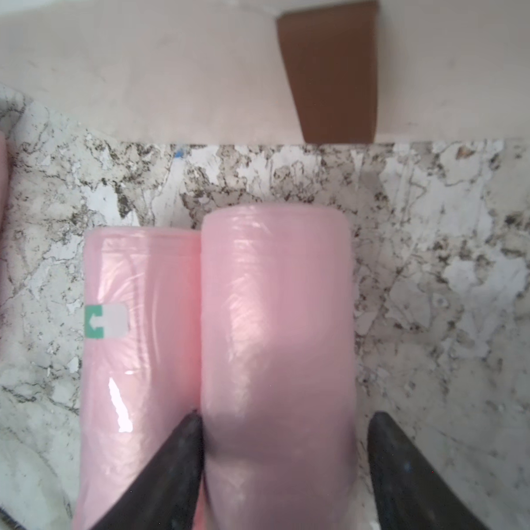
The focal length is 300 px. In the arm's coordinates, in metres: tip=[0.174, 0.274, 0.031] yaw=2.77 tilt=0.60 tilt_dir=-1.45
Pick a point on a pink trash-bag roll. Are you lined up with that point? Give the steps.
Pink trash-bag roll: pixel (278, 398)
Where the gripper would land if lowered vertically: (281, 432)
Error right in the image ≈ 0.006 m
Error up in the image ≈ 0.016 m
Image right, in the arm's axes = (cos(yaw), sin(yaw)) = (cos(2.77), sin(2.77)) = (-0.932, 0.363)
Image up, in the arm's axes = (-sin(yaw), cos(yaw)) = (-0.363, -0.932)
Move = error right × image right + error up × image up = 0.006 × (-0.932, 0.363) + 0.016 × (-0.363, -0.932) = (-0.011, -0.013) m
Target = tip + move = (0.174, 0.274) + (-0.011, -0.013) = (0.163, 0.261) m
Distance to move = √((-0.011)² + (-0.013)²) = 0.017 m
Lined up (within 0.02 m)? 0.017 < 0.02, so yes
